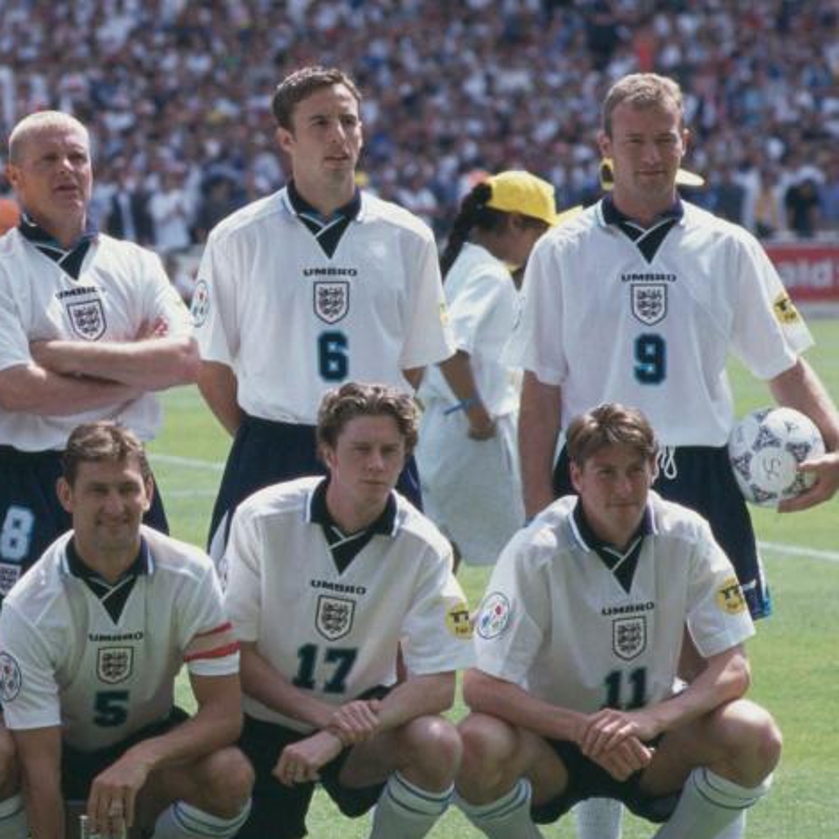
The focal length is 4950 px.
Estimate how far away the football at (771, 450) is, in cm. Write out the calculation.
Endpoints: (776, 405), (776, 507)
Actual span: about 27.3 cm
Apparent span = 507 - 405 = 102 px
Depth = focal length * actual span / apparent span = 4950 * 27.3 / 102 = 1324.9 cm
